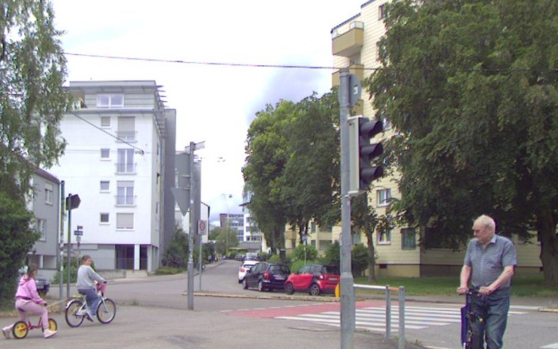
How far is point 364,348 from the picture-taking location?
9729 mm

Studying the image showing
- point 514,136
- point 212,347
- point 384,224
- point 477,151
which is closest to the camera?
point 212,347

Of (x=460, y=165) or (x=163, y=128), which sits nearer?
(x=460, y=165)

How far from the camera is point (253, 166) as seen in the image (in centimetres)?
6626

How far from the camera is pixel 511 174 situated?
102ft

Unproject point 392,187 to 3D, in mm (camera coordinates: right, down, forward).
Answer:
(7694, 968, 48908)

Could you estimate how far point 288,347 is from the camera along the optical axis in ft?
31.4

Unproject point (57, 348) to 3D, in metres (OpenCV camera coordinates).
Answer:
(-3.18, 2.41, 8.99)

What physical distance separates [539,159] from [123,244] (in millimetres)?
41885

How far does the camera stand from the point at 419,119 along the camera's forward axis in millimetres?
34934

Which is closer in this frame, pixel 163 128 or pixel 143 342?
pixel 143 342

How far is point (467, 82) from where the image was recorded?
1158 inches

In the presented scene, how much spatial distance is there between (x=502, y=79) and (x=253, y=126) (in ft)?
127

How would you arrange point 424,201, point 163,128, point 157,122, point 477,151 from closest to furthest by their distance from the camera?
point 477,151 < point 424,201 < point 157,122 < point 163,128

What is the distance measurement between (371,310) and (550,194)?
16027 mm

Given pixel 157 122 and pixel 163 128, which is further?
pixel 163 128

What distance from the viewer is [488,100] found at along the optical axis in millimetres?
29149

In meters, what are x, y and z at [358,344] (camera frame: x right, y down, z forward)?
(1.15, 2.43, 10.07)

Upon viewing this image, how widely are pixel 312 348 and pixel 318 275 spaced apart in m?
22.2

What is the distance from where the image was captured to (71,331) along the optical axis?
35.4 ft

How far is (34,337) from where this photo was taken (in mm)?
9985

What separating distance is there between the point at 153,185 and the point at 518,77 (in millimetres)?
36900

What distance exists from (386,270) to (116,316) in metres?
37.2
